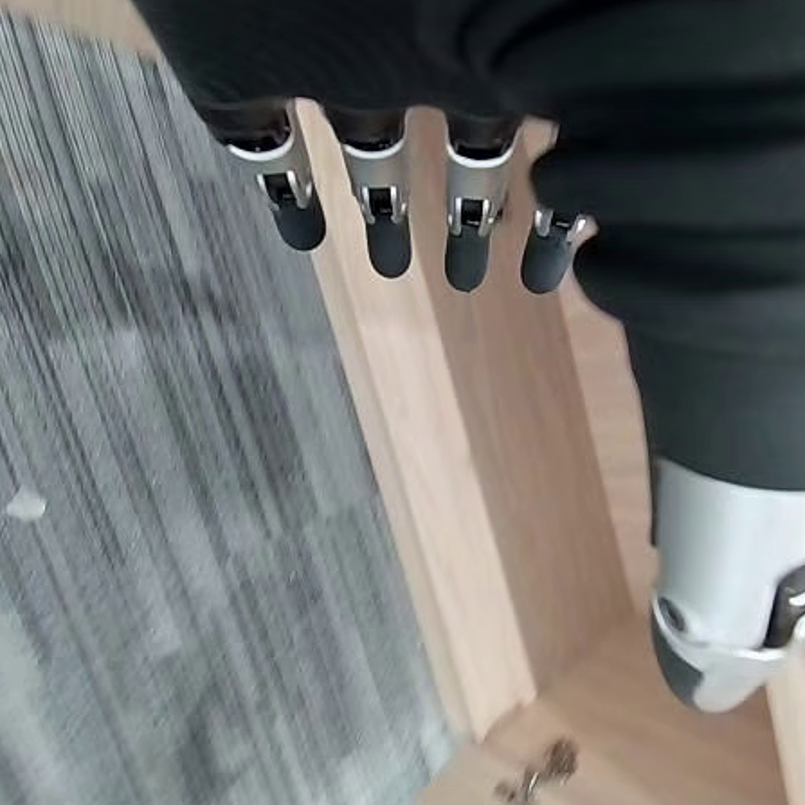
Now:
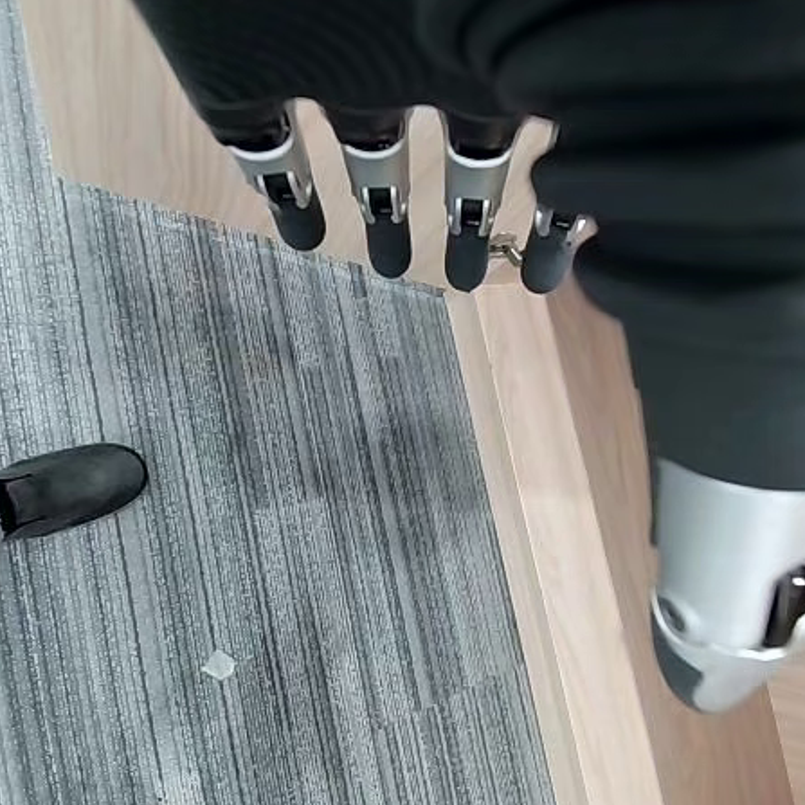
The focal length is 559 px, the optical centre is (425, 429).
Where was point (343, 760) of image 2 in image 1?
[188, 590]
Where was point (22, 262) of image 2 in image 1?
out of view
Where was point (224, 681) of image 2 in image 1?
[34, 521]
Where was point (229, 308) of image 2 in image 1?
out of view
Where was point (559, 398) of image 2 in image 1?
hidden
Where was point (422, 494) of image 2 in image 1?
[257, 330]
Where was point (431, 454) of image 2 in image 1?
[264, 288]
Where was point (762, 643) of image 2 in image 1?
on the gripper
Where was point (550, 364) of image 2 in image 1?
hidden
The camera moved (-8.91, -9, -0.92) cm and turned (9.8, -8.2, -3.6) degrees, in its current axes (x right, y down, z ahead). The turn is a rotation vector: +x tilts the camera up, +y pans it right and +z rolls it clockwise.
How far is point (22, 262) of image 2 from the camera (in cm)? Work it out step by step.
In image 1: out of view, so can't triangulate
Estimated depth ≈ 51.5 cm
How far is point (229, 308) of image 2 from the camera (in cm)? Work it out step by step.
In image 1: out of view, so can't triangulate
Estimated depth ≈ 59.5 cm
